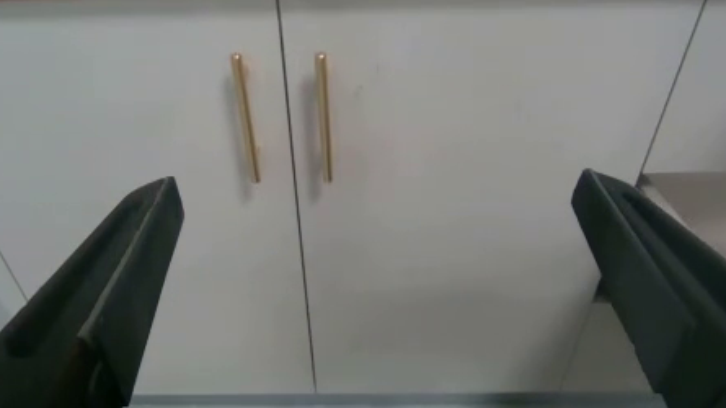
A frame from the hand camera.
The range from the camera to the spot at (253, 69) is 52.5 cm.
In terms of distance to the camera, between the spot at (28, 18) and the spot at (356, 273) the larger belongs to the spot at (356, 273).
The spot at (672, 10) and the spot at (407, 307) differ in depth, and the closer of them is the spot at (672, 10).
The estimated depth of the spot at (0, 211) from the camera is 61.6 cm.
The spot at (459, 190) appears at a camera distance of 62.4 cm.
